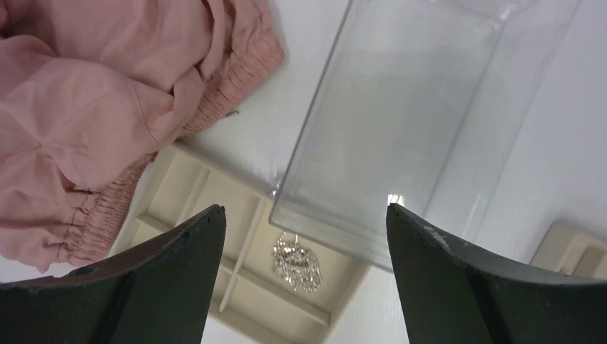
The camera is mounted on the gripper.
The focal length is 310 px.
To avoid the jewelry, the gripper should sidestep right.
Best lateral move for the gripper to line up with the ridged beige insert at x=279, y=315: left.
